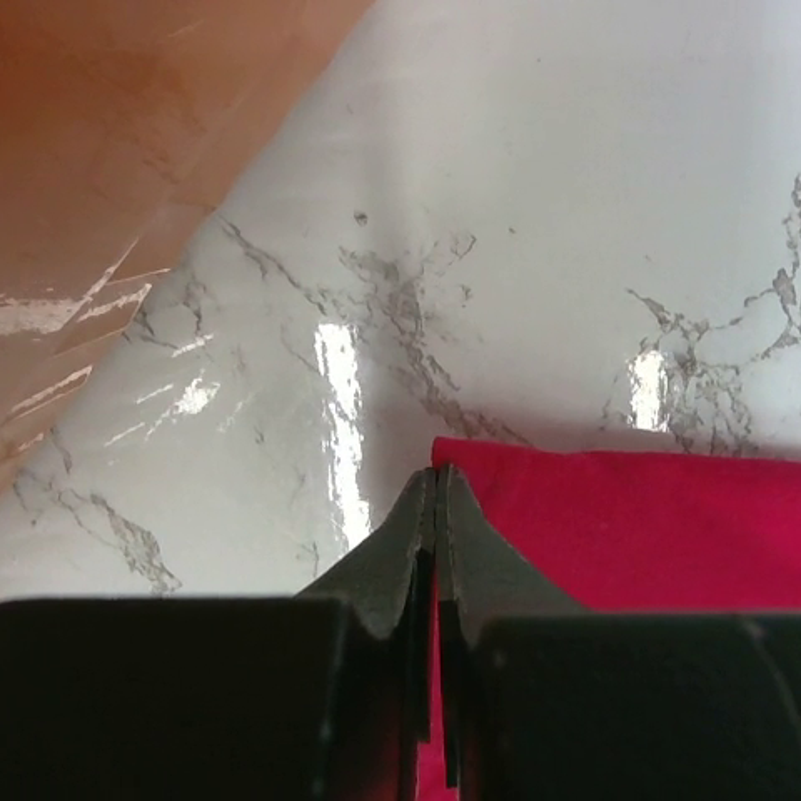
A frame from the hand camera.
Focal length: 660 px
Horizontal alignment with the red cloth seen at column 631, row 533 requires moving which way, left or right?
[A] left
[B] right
[B]
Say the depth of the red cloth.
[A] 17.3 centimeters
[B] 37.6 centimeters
[A]
